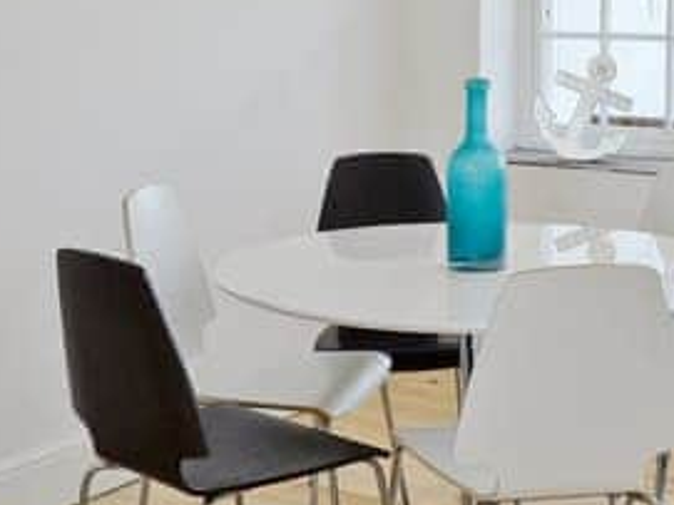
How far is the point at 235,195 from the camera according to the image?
4842mm

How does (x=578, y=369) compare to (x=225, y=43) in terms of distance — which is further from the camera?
(x=225, y=43)

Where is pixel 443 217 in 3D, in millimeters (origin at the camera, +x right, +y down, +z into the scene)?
(271, -89, 4324)

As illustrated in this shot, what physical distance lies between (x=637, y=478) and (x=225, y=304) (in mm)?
2153

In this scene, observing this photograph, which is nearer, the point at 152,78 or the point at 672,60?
the point at 152,78

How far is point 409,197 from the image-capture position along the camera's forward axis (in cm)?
428

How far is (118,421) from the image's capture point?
3001 mm

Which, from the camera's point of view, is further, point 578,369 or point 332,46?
point 332,46

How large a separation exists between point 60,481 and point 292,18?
1.57m

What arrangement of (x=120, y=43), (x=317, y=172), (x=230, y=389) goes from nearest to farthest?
1. (x=230, y=389)
2. (x=120, y=43)
3. (x=317, y=172)

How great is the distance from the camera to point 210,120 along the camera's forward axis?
4.71 m

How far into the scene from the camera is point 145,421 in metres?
2.94

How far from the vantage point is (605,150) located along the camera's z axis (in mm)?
5346

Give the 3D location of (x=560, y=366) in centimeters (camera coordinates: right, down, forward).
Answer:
(37, 19, 281)

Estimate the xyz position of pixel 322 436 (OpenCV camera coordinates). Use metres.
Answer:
(-0.03, 0.35, 3.24)

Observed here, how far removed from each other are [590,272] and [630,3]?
9.47ft

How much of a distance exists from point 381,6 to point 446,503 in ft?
6.02

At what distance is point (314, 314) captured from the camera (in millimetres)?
3008

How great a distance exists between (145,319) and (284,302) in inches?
13.9

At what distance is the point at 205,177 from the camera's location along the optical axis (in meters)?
4.71

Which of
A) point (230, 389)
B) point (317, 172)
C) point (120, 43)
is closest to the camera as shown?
point (230, 389)

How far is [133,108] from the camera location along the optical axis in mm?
4406

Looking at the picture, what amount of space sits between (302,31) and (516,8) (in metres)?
0.91
